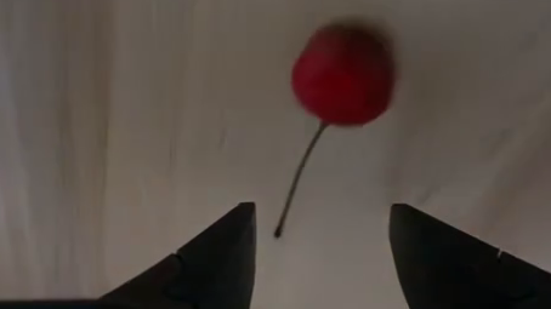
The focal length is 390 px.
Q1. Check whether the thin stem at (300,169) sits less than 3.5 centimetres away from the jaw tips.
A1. yes

